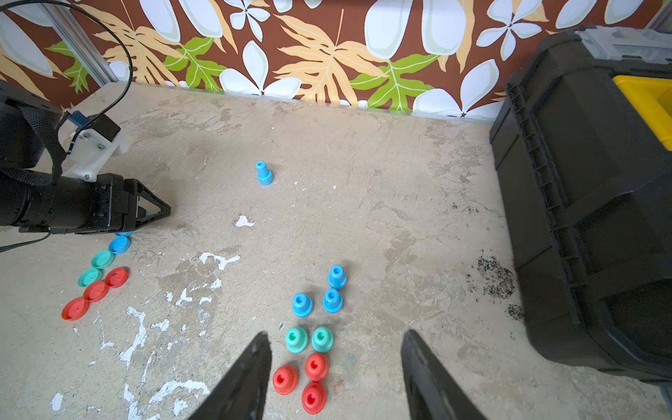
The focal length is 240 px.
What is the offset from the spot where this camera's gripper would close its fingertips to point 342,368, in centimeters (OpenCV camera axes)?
(0.9, 12.2, 18.0)

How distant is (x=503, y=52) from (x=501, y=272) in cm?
38.8

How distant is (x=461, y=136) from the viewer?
0.492m

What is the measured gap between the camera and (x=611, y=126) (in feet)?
0.763

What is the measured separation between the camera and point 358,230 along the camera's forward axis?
37.5 centimetres

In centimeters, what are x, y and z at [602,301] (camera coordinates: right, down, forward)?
(22.5, 7.2, 19.8)

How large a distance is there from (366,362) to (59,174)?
38.3 centimetres

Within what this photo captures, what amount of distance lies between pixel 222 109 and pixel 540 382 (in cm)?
70.8

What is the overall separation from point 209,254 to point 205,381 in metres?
0.155

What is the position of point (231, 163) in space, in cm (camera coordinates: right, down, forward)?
(-20.3, -8.3, 46.4)

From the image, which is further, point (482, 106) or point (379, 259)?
point (482, 106)

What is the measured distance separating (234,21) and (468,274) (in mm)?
640

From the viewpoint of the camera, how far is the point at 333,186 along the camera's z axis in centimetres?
42.7

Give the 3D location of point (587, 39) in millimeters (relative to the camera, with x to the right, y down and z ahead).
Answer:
(337, -210, 313)

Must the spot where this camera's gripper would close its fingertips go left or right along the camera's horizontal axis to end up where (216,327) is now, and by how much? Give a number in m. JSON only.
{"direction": "left", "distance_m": 0.152}

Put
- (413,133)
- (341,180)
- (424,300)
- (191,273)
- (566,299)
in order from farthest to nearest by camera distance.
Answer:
(413,133), (341,180), (191,273), (424,300), (566,299)

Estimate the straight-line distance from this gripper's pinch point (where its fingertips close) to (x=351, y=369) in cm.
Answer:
21.8

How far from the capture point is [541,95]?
1.058ft

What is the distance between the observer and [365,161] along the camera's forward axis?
0.459 meters

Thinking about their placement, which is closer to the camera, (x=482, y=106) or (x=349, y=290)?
(x=349, y=290)

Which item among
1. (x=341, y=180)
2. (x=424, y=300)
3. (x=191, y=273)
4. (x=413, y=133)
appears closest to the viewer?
(x=424, y=300)

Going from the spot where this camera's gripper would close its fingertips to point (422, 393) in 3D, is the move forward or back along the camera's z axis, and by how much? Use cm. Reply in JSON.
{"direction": "back", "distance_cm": 1.9}

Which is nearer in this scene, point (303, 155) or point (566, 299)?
point (566, 299)

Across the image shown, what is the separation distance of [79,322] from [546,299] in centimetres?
57.6

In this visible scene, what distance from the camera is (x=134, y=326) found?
306 mm

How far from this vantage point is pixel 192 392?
266 mm

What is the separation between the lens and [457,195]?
1.338ft
